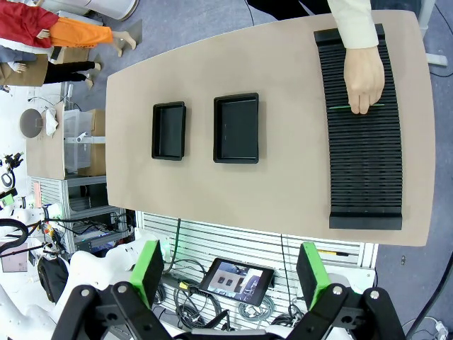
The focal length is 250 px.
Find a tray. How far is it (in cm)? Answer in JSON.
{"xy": [235, 111], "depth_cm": 71.3}
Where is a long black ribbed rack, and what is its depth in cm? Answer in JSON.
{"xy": [364, 141], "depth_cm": 52.7}
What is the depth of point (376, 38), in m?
0.385
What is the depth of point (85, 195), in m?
2.389
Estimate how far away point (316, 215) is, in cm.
62.0
